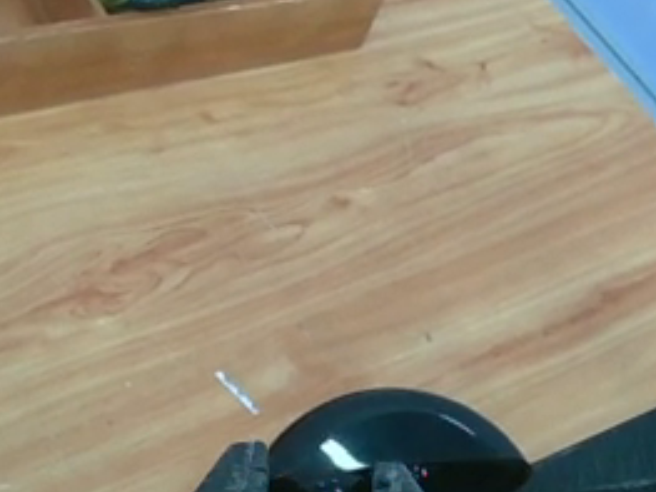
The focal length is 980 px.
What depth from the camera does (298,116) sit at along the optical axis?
21.67 inches

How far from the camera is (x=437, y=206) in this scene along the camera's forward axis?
0.544 m

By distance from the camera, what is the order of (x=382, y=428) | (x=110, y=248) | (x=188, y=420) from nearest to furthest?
1. (x=382, y=428)
2. (x=188, y=420)
3. (x=110, y=248)

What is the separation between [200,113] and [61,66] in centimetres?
8.0

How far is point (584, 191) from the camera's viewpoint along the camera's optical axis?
59.5 cm

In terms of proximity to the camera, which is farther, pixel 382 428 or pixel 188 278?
pixel 188 278

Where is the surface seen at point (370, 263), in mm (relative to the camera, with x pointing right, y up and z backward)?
(22, -10, -502)

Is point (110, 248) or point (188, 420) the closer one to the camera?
point (188, 420)

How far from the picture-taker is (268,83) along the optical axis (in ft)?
1.832

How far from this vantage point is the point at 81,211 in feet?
1.514

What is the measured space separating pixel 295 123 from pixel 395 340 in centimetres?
14.2

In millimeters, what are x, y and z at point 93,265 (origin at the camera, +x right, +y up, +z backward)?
(-107, -10, -445)

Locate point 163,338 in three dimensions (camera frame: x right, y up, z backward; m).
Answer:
(-0.073, -0.042, -0.434)

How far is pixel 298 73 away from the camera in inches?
22.49

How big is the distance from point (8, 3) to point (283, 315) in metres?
0.222

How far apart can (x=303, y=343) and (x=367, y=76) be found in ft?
0.658

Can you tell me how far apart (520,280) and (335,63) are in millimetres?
170

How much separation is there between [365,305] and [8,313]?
169 mm

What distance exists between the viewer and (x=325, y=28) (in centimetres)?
56.8

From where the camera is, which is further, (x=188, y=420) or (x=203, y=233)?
(x=203, y=233)

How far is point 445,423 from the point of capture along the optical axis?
0.506 feet

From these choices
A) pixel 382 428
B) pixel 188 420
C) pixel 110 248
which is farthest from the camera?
pixel 110 248

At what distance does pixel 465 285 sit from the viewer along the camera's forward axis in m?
0.514
